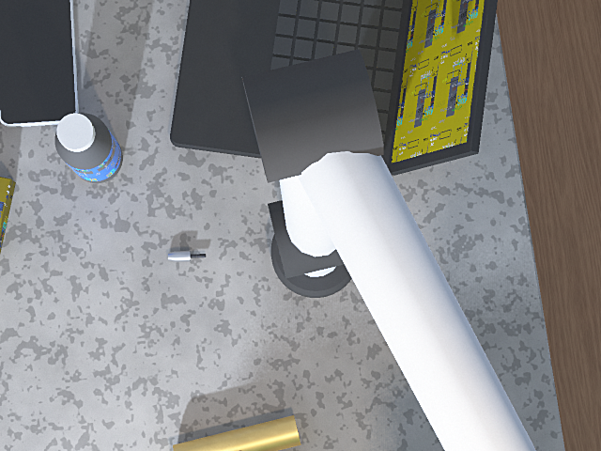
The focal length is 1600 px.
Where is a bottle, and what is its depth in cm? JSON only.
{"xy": [88, 147], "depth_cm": 132.9}
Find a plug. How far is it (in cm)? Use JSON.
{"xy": [183, 256], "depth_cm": 143.5}
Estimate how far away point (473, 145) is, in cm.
126.7
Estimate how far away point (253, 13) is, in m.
1.457
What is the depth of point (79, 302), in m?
1.440
